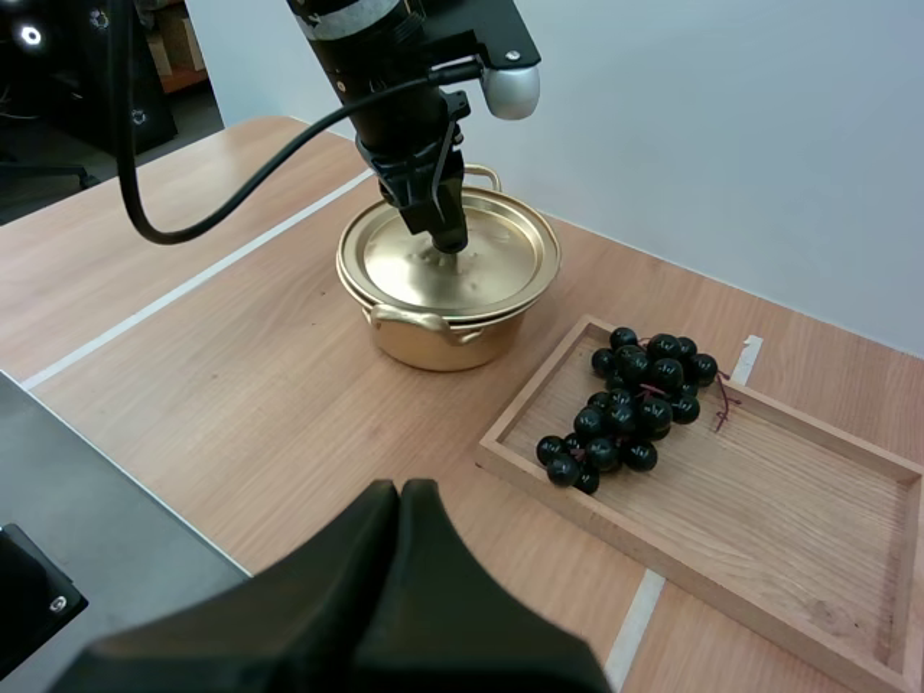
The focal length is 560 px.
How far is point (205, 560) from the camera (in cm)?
105.1
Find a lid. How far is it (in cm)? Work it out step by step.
Position in the image: (508, 263)
Endpoints: (340, 254), (559, 254)
Apparent size = 559 − 340 = 219 px
Actual size ≈ 16.8 cm
Distance from the camera = focal length × actual size / apparent size = 560 × 16.8 / 219 = 43.0 cm
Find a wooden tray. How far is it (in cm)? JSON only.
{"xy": [784, 520], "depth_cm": 35.5}
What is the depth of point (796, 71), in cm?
40.2
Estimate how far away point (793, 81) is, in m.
0.41
